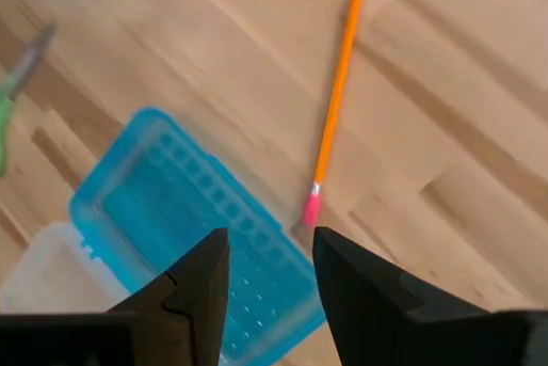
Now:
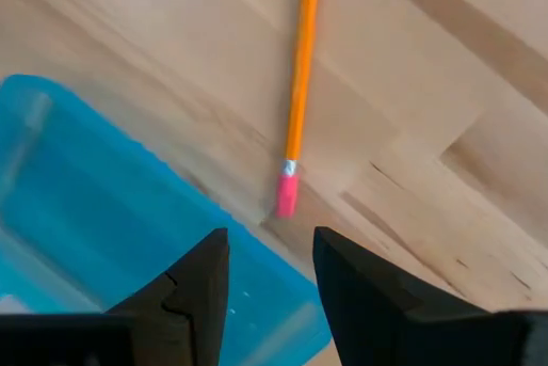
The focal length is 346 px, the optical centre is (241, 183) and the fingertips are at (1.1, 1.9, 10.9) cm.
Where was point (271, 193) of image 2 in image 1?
[299, 207]
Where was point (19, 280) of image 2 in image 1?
[106, 248]
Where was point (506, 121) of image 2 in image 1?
[463, 173]
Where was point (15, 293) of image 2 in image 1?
[102, 257]
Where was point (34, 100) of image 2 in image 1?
[152, 127]
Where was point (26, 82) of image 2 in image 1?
[150, 113]
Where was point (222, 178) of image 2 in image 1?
[266, 193]
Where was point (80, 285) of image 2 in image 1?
[144, 259]
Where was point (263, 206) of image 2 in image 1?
[293, 216]
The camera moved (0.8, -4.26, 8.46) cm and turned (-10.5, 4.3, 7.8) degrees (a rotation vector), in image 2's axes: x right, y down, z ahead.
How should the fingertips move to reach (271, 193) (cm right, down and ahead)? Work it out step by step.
Same point in image 1: (299, 207)
Lens distortion: small
Corrected for the turn = (299, 207) rotated by (10.5, -4.3, -7.8) degrees = (271, 137)
Shift in y = 137 - 193 = -56 px
Pixels from centre = 137 - 183 = -46 px
Depth = (focal length * move down - pixels from centre * move ahead) / shift = (346 * (-4.26) - (-46) * 8.46) / (-56) = (-1473.96 - (-389.16)) / (-56) = -1084.8 / (-56) = 19.4 cm
Right of the camera = (x - centre x) * depth / focal length = (271 - 241) * 19.4 / 346 = 1.7 cm
Down from the camera = (y - centre y) * depth / focal length = (193 - 183) * 19.4 / 346 = 0.6 cm
From the fingertips = (right, down, depth) - fingertips = (1.7, 0.6, 19.4) - (1.1, 1.9, 10.9) = (0.6, -1.3, 8.5) cm
Would the fingertips close on that exact spot? no
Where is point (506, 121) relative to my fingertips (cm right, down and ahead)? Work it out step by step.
Same point in image 1: (463, 173)
Lens distortion: small
Corrected for the turn = (463, 173) rotated by (10.5, -4.3, -7.8) degrees = (426, 82)
Shift in x = 426 - 506 = -80 px
Pixels from centre = 426 - 241 = 185 px
Depth = (focal length * move right - pixels from centre * move ahead) / shift = (346 * 0.8 - 185 * 8.46) / (-80) = (276.8 - 1565.1) / (-80) = -1288.3 / (-80) = 16.1 cm
Right of the camera: about 12.5 cm
Down from the camera: about -2.9 cm
From the fingertips = (right, down, depth) - fingertips = (12.5, -2.9, 16.1) - (1.1, 1.9, 10.9) = (11.4, -4.8, 5.2) cm
Would the fingertips close on that exact spot? no
